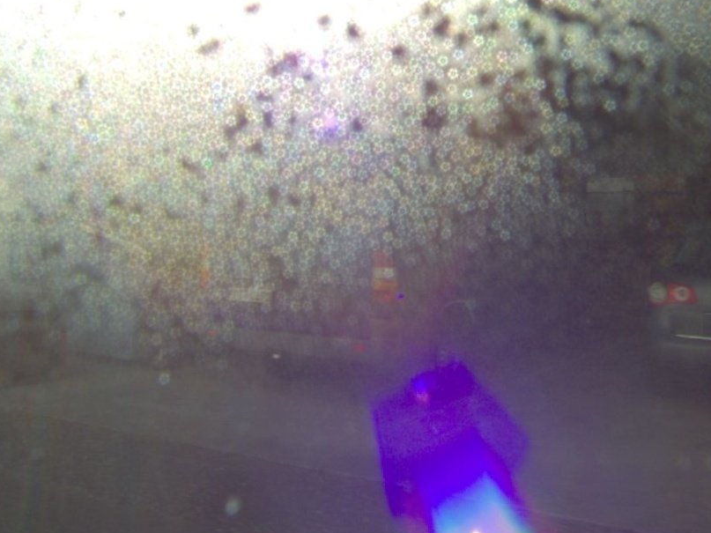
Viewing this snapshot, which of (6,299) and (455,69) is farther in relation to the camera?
(455,69)

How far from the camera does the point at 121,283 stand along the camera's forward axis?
850 cm

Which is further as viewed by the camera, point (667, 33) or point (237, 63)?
point (237, 63)

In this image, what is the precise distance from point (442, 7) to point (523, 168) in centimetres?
534

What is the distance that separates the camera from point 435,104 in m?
20.7

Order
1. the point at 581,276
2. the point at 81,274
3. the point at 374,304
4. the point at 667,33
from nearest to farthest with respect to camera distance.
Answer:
the point at 374,304
the point at 81,274
the point at 581,276
the point at 667,33

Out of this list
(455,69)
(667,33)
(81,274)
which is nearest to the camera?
(81,274)

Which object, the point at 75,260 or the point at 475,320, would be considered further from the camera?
the point at 75,260

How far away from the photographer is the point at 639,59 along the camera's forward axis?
15386 millimetres

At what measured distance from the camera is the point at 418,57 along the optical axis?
16.6 m

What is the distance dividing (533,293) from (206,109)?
51.9ft

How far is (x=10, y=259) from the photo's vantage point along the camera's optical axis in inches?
359

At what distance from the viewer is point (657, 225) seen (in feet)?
53.6

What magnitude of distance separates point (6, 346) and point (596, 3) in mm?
9720

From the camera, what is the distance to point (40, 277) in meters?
9.40

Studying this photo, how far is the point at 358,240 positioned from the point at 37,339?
3.31m

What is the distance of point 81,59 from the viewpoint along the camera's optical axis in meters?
18.7

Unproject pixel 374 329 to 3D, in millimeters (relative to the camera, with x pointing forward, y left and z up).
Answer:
(6382, -138, -437)

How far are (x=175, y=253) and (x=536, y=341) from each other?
15.7 feet

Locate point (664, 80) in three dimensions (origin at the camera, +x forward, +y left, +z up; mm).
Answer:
(17171, -6238, 3608)

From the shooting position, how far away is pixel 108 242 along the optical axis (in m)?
8.50

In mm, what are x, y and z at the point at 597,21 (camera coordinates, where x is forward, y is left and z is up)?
(13744, -3930, 3809)

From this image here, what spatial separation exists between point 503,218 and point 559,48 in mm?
8374
